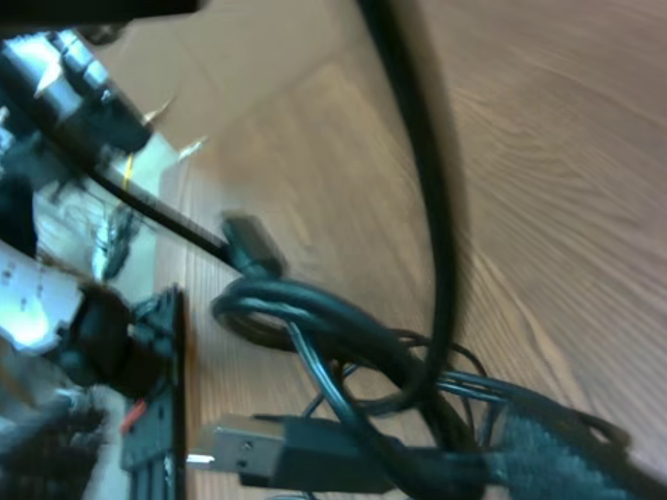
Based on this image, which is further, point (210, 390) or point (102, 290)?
point (210, 390)

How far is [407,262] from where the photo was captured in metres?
0.496

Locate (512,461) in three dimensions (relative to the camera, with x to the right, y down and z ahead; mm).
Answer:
(32, 38, 84)

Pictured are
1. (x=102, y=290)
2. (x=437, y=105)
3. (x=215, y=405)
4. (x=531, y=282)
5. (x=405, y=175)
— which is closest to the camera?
(x=531, y=282)

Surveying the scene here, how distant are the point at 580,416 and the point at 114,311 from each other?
0.421m

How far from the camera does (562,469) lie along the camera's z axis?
0.069 meters

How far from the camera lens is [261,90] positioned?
916 millimetres

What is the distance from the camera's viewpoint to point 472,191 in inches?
20.34

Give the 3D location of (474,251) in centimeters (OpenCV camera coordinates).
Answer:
(14.0, 0.1, 46.4)

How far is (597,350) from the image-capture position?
1.173ft

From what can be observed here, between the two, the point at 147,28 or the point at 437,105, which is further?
the point at 147,28

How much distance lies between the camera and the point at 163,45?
2.632 ft

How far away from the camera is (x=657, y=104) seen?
47.8 cm

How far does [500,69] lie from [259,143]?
16.32 inches

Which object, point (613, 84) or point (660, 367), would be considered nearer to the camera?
point (660, 367)

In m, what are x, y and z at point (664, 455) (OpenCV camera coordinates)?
(0.212, 0.132, 0.301)

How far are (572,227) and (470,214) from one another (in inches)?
3.95

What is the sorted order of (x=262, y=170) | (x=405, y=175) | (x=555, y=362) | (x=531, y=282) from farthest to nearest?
(x=262, y=170)
(x=405, y=175)
(x=531, y=282)
(x=555, y=362)

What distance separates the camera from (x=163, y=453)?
45.6 cm

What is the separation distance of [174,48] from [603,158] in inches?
28.13

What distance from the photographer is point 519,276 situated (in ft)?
1.399

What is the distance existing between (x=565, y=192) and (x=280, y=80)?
63.6 centimetres

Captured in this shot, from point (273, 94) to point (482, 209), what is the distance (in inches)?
23.12
